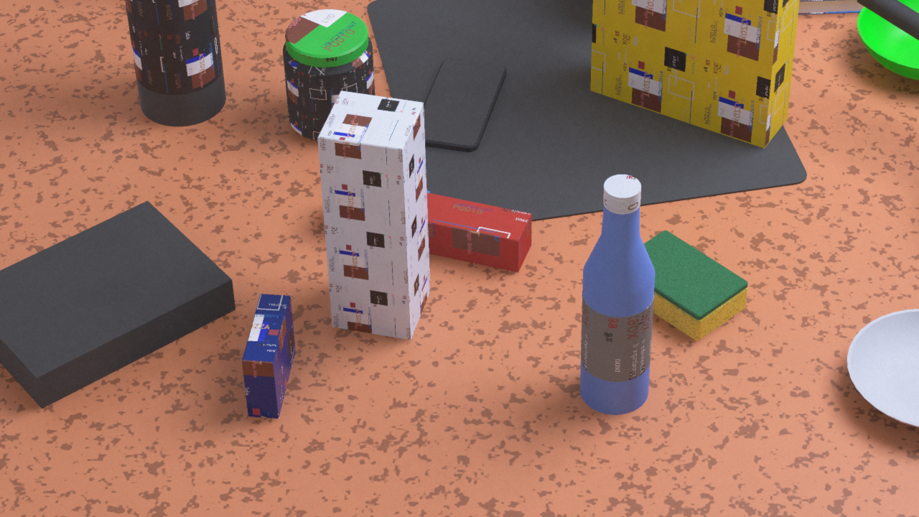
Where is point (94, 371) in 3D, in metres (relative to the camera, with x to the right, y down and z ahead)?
(-0.321, 0.100, 1.898)

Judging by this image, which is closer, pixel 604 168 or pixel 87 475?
pixel 87 475

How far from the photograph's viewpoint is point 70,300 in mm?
1930

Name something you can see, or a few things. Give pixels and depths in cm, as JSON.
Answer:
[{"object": "box", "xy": [105, 301], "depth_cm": 192.8}, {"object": "sponge", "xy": [693, 286], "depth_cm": 193.9}]

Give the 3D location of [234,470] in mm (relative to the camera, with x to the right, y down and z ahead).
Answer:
(-190, 179, 1823)

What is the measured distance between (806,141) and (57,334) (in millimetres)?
765

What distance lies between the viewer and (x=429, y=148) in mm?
2145

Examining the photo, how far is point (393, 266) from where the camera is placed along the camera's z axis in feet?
6.183

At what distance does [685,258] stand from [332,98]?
39.5 centimetres

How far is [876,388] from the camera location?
187.3cm

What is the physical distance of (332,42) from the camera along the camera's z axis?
2102mm

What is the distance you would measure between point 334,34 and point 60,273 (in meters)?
0.369

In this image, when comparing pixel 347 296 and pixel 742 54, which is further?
pixel 742 54

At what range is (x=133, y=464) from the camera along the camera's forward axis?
6.004 ft

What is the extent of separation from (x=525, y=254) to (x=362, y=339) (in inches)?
7.20

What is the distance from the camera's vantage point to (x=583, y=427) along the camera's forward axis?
72.98 inches

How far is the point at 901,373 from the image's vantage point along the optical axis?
1.891 m
